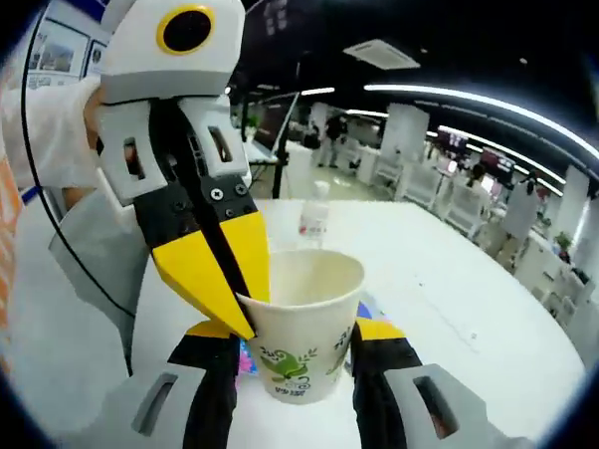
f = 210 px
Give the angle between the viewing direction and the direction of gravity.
63°.
